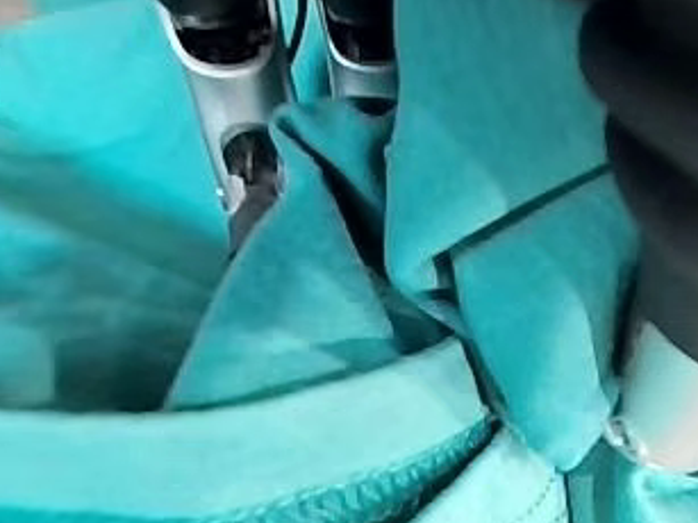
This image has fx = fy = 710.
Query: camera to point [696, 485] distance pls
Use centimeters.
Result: about 8.9 centimeters
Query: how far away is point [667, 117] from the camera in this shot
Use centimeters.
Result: about 5.8 centimeters
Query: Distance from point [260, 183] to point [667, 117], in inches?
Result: about 3.2 inches
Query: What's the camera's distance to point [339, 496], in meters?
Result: about 0.084 meters
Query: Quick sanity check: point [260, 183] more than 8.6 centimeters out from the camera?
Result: yes
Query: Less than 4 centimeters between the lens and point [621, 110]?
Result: no
